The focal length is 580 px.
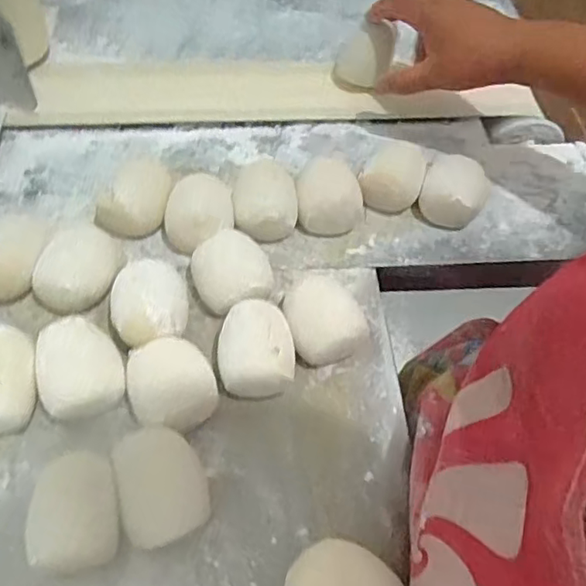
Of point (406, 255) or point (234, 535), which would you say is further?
point (406, 255)

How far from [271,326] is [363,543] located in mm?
147

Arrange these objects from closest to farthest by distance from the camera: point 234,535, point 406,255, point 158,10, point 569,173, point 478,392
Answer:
point 478,392 < point 234,535 < point 406,255 < point 569,173 < point 158,10

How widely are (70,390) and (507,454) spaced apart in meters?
0.26

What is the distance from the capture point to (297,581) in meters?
0.33

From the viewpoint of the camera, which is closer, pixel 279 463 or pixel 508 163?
pixel 279 463

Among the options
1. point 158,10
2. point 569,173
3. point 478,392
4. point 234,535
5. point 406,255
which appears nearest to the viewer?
point 478,392

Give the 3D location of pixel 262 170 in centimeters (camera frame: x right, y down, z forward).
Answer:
(-2.5, -9.8, 45.8)

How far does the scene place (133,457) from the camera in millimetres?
349

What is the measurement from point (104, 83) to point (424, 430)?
42.6cm

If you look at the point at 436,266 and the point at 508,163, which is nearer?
the point at 436,266

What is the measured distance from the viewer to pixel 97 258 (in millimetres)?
411

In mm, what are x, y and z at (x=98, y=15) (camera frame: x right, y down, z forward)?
(-212, -303, 613)

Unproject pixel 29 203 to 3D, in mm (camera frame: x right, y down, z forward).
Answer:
(-218, -74, 471)

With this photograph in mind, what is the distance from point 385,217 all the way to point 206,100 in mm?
200

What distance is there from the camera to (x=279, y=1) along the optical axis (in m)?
0.64

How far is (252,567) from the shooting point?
353 mm

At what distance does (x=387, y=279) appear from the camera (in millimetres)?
489

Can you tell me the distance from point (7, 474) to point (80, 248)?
0.512ft

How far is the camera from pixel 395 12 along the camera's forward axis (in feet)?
1.64

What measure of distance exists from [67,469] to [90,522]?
3.3 centimetres

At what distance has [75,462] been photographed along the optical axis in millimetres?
342

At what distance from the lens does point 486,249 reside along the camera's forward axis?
489 millimetres
